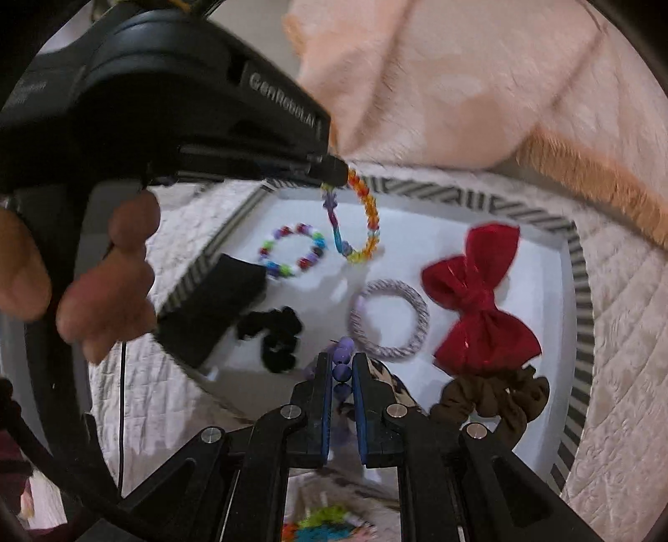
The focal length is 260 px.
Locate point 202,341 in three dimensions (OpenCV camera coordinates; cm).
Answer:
(-10.6, 3.6, 18.3)

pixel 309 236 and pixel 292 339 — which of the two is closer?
pixel 292 339

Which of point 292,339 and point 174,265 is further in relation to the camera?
point 174,265

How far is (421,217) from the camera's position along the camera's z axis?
0.731 feet

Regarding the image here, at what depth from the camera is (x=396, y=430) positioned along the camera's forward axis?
6.8 cm

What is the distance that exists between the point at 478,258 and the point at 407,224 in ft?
0.28

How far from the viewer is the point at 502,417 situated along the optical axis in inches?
3.87

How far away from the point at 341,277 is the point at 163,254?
0.31m

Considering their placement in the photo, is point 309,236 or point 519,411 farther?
point 309,236

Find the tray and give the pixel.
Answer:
(580, 292)

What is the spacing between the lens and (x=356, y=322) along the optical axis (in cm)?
17.9

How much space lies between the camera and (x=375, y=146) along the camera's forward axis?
0.977 feet

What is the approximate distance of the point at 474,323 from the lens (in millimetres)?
139

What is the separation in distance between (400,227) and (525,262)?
117mm

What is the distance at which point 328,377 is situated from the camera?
0.322 feet

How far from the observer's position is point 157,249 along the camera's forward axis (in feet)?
1.17

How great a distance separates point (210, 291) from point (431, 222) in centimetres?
20.1

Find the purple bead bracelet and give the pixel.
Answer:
[344, 358]

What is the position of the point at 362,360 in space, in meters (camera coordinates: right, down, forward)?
(0.011, 0.028, 0.107)
